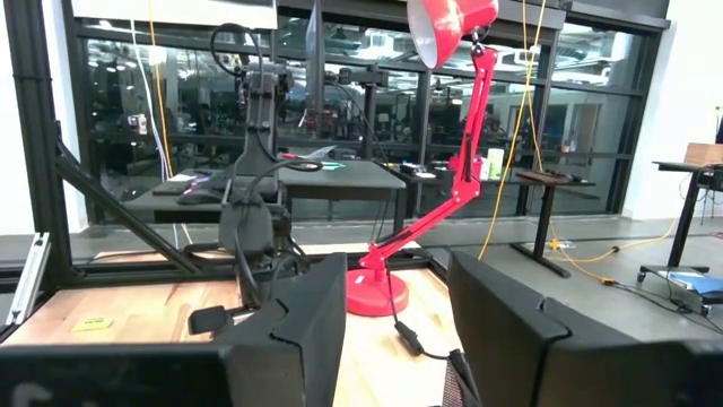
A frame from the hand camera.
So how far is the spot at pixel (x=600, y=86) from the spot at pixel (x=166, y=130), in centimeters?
approx. 515.7 centimeters
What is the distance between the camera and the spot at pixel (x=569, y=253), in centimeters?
approx. 354.3 centimeters
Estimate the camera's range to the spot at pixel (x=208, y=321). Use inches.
approx. 18.2 inches
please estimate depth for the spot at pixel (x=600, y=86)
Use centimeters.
approx. 474.8 centimeters
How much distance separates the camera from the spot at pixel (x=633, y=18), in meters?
approx. 4.453 meters
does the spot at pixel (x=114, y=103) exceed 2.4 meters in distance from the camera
yes
